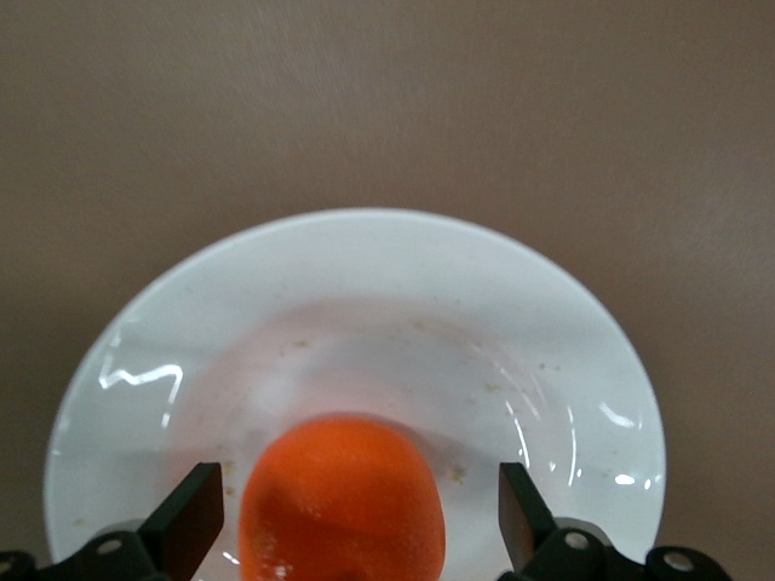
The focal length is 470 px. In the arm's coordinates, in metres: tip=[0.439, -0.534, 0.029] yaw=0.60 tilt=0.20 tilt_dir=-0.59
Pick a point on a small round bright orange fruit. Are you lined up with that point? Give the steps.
Small round bright orange fruit: pixel (342, 496)
Going straight down, the gripper lands at: (361, 473)
Offset right in the picture ≈ -0.005 m
Offset up in the picture ≈ 0.006 m, ignoring height (the point only appears below the landing spot because of the viewpoint)
Picture right, in the arm's axes = (cos(yaw), sin(yaw)) = (cos(0.60), sin(0.60)) = (0.825, 0.565)
Picture up, in the arm's axes = (-sin(yaw), cos(yaw)) = (-0.565, 0.825)
Move = offset right × picture right + offset up × picture up = -0.005 × (0.825, 0.565) + 0.006 × (-0.565, 0.825) = (-0.008, 0.002) m
Goal = tip + move = (0.439, -0.534) + (-0.008, 0.002) = (0.431, -0.532) m
Distance to move = √((-0.008)² + 0.002²) = 0.008 m
Lined up (within 0.02 m)? 0.008 < 0.02, so yes
